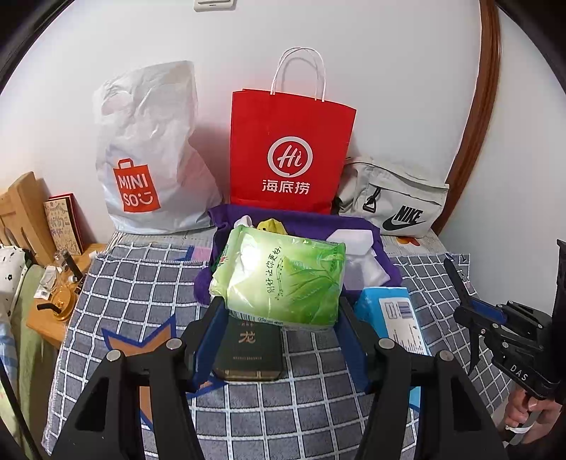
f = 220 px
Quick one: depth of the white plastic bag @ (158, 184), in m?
The depth is 0.304m.
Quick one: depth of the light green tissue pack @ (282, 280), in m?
The depth is 0.114m.
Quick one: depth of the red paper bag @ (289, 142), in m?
The depth is 0.368m.
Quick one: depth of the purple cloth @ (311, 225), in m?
The depth is 0.477m.
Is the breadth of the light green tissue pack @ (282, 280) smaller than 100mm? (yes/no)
Yes.
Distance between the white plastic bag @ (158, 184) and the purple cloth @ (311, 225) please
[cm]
Roughly 32.3cm.
